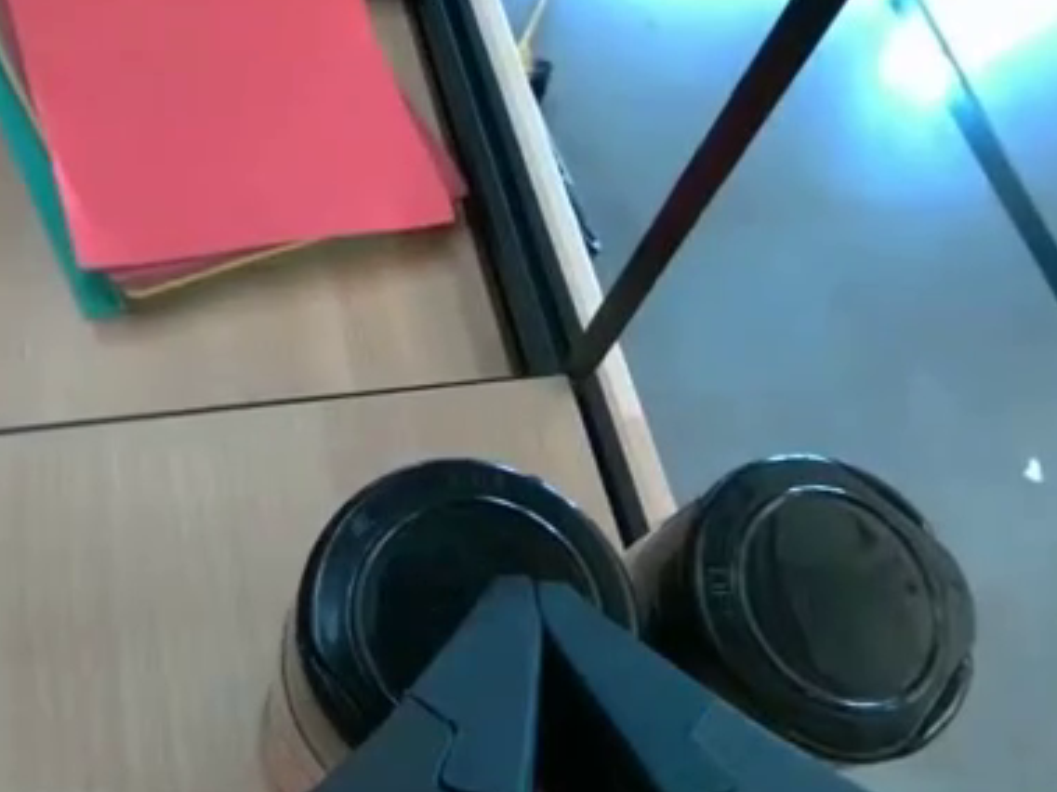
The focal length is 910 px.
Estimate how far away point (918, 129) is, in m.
1.65
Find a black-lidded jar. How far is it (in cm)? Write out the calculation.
Pixel: (801, 584)
Edges: (687, 506), (959, 701)
Size in the image = √((959 − 687)² + (701 − 506)²) = 335 px
Real size ≈ 4.2 cm
Distance = focal length × real size ÷ size in the image = 910 × 4.2 ÷ 335 = 11.4 cm
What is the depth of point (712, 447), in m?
1.27
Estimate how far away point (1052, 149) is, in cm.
170.8
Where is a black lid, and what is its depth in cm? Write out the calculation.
Pixel: (453, 522)
Edges: (297, 641), (586, 515)
Size in the image = √((586 − 297)² + (641 − 515)²) = 315 px
Real size ≈ 4.0 cm
Distance = focal length × real size ÷ size in the image = 910 × 4.0 ÷ 315 = 11.6 cm
